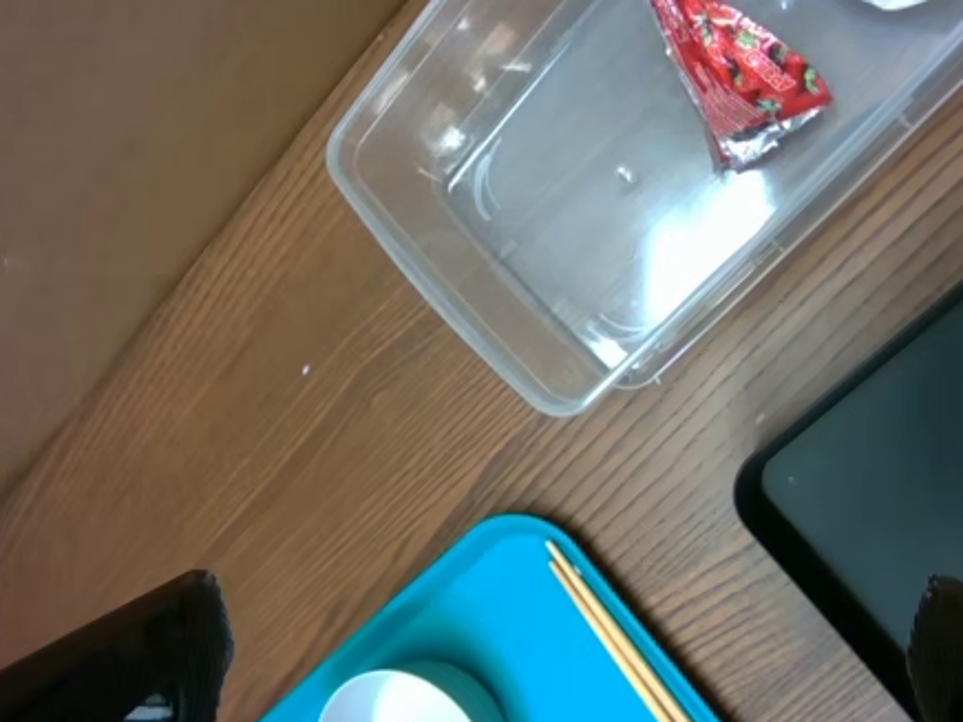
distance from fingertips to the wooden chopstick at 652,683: 34.4 cm
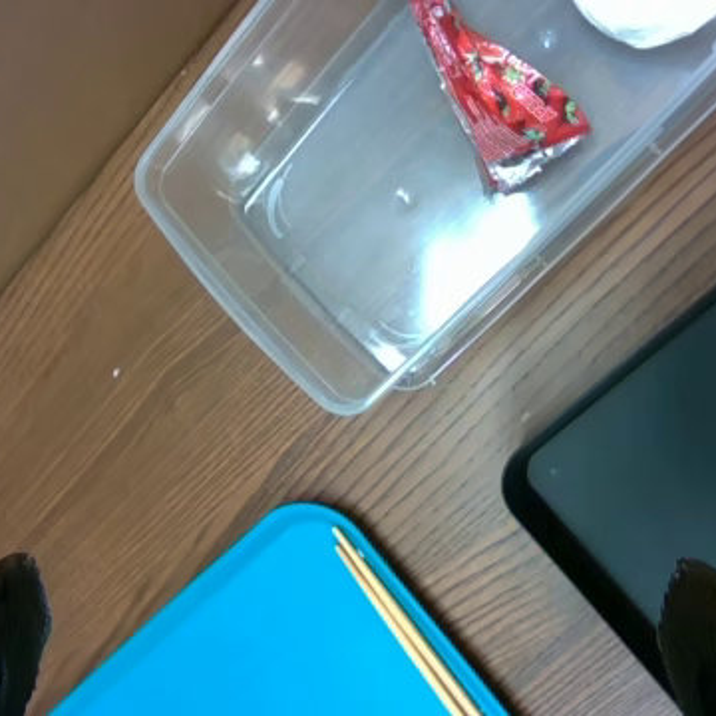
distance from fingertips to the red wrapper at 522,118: 33.5 cm
